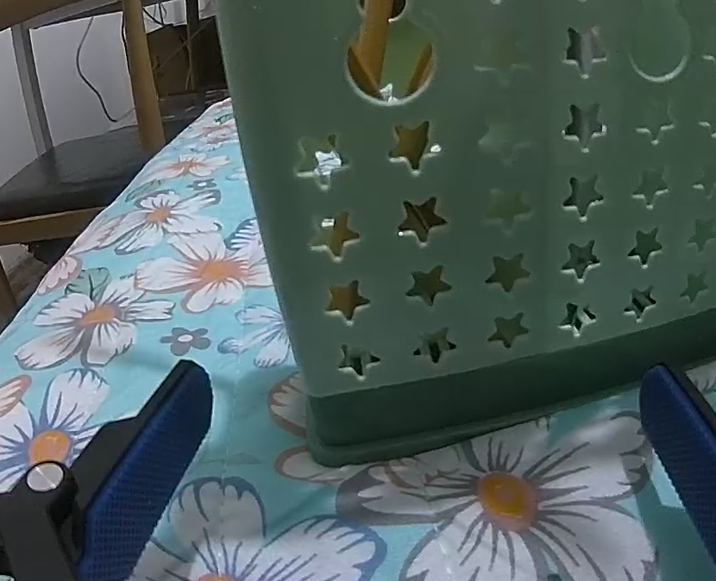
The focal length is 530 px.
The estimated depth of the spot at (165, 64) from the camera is 154.0 cm.
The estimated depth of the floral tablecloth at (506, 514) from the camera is 10.6 cm.
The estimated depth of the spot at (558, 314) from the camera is 12.2 cm.
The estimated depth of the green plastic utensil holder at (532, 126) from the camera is 9.8 cm.
